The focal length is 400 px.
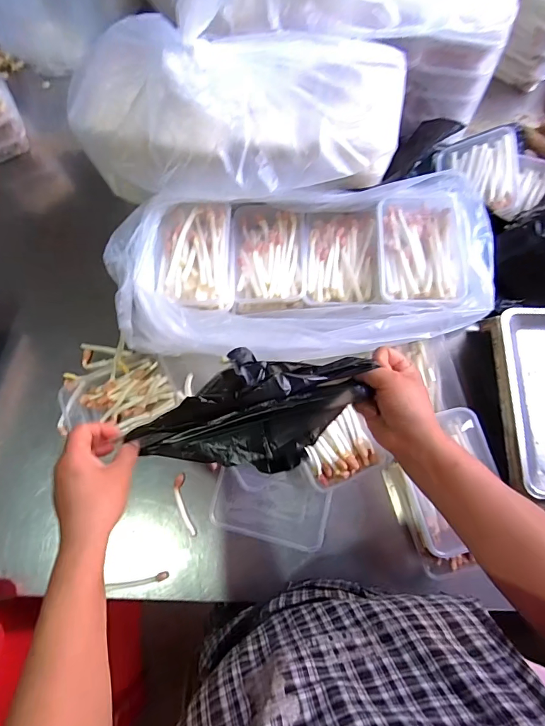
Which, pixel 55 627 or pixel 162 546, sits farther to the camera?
pixel 162 546

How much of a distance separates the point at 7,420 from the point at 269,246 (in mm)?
553

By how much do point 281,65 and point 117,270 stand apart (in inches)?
13.32

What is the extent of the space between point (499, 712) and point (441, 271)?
464mm

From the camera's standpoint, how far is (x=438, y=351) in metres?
0.60

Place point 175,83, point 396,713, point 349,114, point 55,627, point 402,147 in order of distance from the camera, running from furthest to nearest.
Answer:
point 402,147 > point 349,114 > point 175,83 > point 55,627 > point 396,713

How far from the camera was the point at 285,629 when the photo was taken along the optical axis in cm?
34.0

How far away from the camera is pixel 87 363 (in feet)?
2.17

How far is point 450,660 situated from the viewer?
269 mm

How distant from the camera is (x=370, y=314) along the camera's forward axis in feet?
1.66

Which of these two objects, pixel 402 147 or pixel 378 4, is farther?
pixel 402 147

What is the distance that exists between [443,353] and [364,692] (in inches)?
17.65

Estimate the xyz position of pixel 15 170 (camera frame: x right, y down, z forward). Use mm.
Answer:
(-521, -390, 808)

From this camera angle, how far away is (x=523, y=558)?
0.34 meters

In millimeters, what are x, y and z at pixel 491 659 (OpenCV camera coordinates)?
(148, 200, 269)

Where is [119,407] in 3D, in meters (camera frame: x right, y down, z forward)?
(-0.238, 0.069, 0.621)

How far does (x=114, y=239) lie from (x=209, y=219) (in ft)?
0.45

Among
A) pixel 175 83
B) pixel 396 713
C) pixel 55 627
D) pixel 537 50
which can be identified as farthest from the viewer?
pixel 537 50

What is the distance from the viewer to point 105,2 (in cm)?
76.0

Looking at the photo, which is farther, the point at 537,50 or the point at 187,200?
the point at 537,50

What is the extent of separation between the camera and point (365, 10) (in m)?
0.52

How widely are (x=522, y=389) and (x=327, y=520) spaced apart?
0.32 meters

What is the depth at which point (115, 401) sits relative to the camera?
622mm
